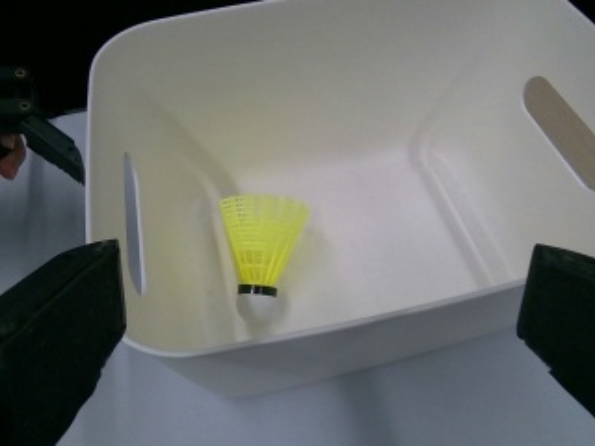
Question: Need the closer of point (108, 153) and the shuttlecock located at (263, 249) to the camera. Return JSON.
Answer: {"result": "point (108, 153)"}

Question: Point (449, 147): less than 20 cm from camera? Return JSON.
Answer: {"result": false}

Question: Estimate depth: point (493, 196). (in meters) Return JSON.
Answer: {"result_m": 0.306}

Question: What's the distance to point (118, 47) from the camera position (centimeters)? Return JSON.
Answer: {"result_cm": 20.4}

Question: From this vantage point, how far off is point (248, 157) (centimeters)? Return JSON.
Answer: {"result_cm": 31.8}

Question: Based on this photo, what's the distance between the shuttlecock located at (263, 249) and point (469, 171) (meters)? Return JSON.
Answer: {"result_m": 0.179}

